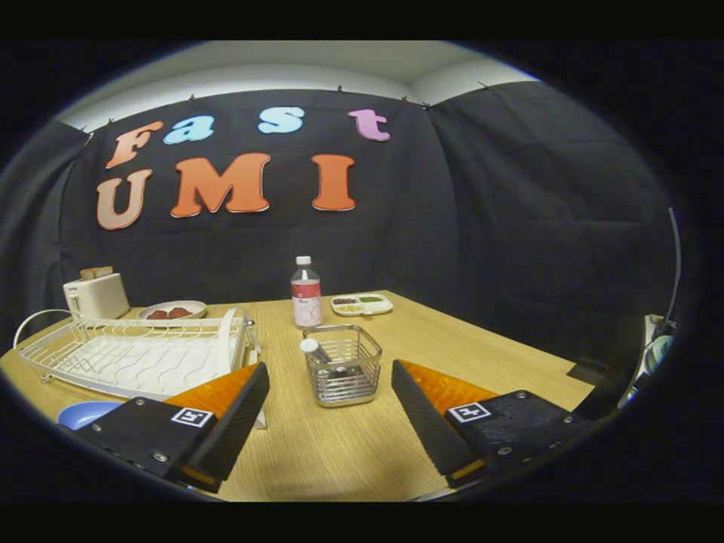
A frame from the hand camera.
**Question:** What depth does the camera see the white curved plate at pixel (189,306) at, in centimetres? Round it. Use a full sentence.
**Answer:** The distance between the lens and the white curved plate at pixel (189,306) is 60 cm.

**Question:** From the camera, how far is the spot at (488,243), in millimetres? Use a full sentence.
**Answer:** The camera sees the spot at (488,243) at a depth of 915 mm.

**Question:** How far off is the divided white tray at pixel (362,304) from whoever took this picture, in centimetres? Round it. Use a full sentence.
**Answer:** The divided white tray at pixel (362,304) is at a depth of 65 cm.

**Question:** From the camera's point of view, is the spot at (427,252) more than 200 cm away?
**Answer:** No.

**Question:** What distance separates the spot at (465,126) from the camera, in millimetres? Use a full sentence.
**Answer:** Looking through the camera, the spot at (465,126) is about 863 mm away.

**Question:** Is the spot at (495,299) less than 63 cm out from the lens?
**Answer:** No.

